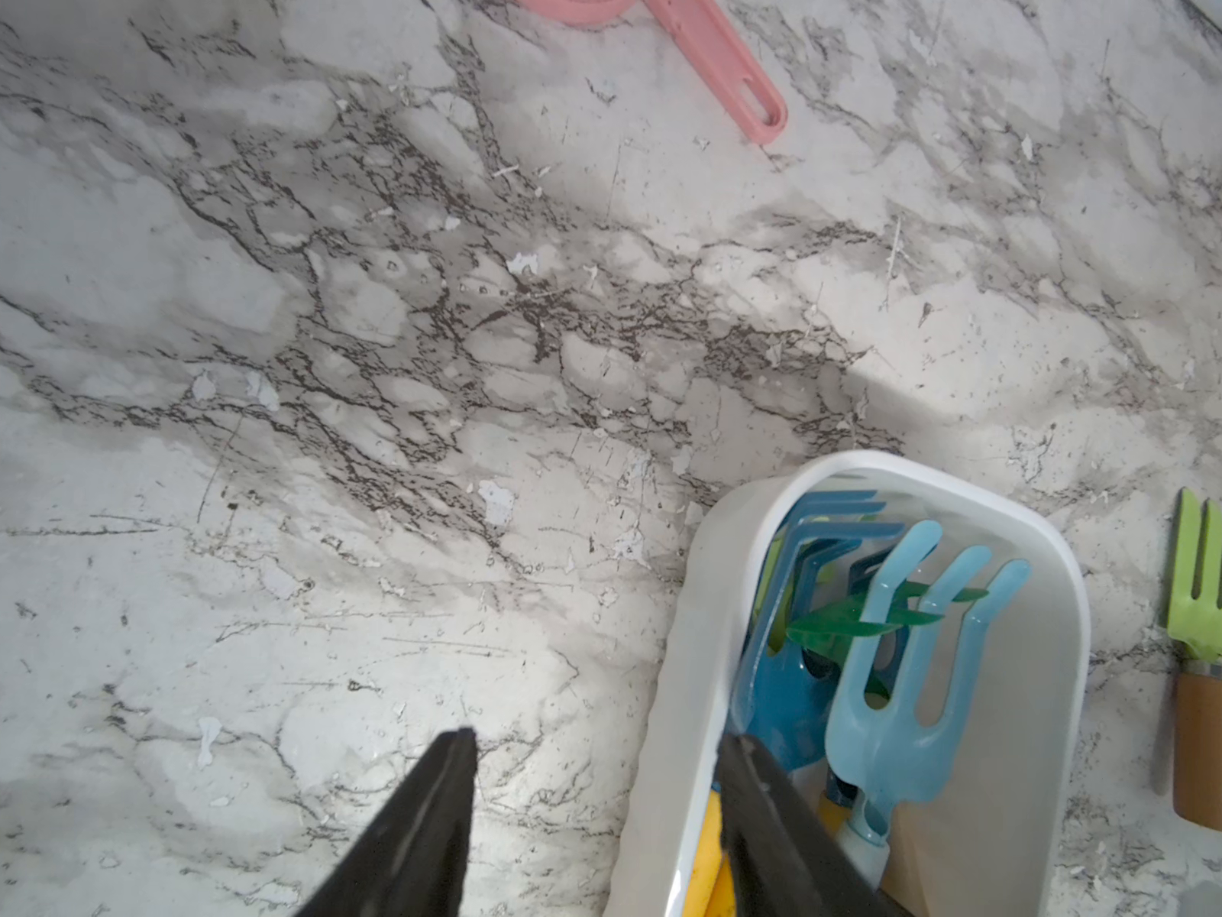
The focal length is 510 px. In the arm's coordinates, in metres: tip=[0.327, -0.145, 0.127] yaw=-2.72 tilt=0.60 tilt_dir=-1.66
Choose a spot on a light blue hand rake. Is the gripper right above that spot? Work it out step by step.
Light blue hand rake: at (893, 714)
Where the gripper would land: (503, 616)
Error right in the picture ~ 0.133 m
Error up in the picture ~ -0.031 m
Picture right, in the arm's axes = (cos(yaw), sin(yaw)) = (cos(-2.72), sin(-2.72)) = (-0.912, -0.409)
Picture up, in the arm's axes = (-sin(yaw), cos(yaw)) = (0.409, -0.912)
Move = error right * picture right + error up * picture up = 0.133 * (-0.912, -0.409) + (-0.031) * (0.409, -0.912) = (-0.134, -0.026) m
Target = tip + move = (0.327, -0.145) + (-0.134, -0.026) = (0.193, -0.171) m
Length of the move = sqrt((-0.134)**2 + (-0.026)**2) = 0.136 m
Lined up (within 0.02 m)? 0.136 >= 0.02, so no
